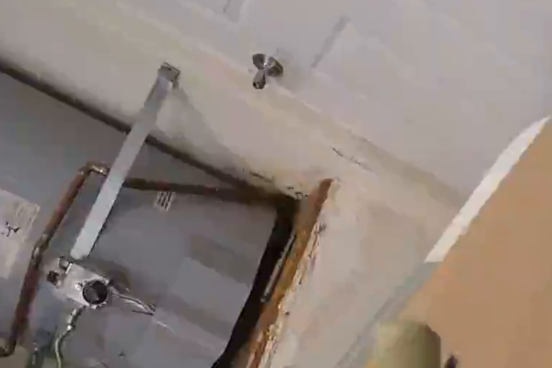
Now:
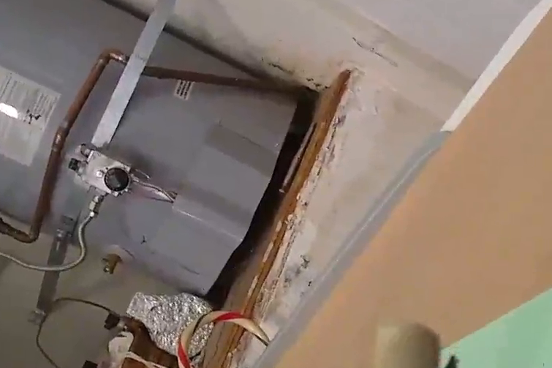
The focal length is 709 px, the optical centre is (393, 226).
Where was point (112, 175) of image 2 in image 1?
[90, 288]
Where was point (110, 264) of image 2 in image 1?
out of view
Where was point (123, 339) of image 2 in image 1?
out of view
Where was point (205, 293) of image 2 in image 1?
out of view
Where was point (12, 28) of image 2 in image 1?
out of view
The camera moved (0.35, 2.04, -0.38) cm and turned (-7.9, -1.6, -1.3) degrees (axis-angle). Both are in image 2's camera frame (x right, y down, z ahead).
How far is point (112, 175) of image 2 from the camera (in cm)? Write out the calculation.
Same point in image 1: (90, 288)
Lens distortion: too large to triangulate
Depth by eye ≈ 158.1 cm
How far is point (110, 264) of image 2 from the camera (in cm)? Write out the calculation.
Same point in image 1: out of view, so can't triangulate
Depth by eye ≈ 179.0 cm
